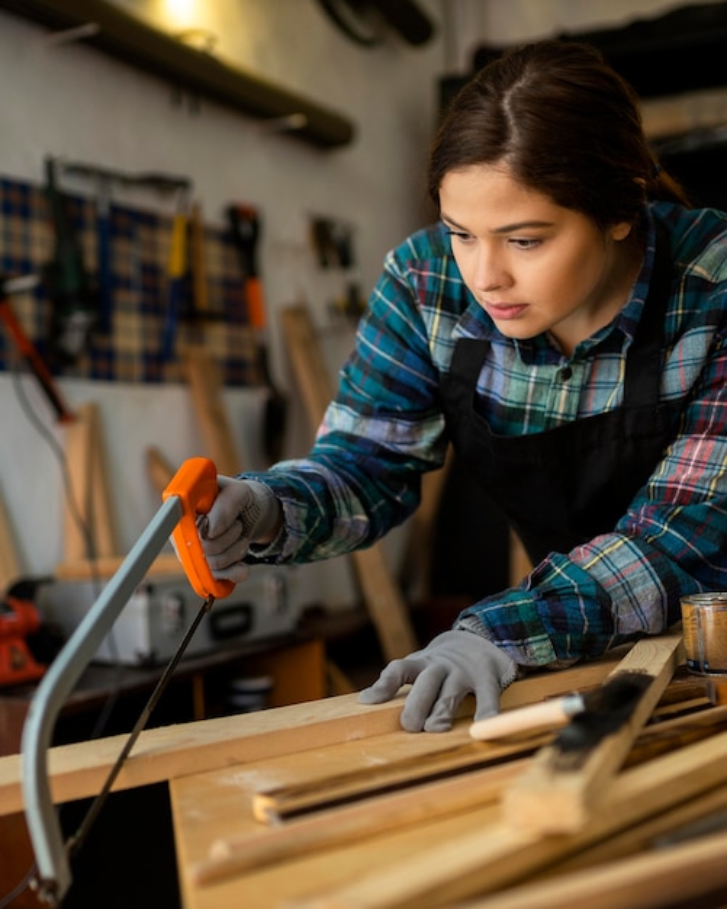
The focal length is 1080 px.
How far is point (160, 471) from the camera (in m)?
3.117
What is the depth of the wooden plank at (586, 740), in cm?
73.8
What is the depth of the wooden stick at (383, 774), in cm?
91.6
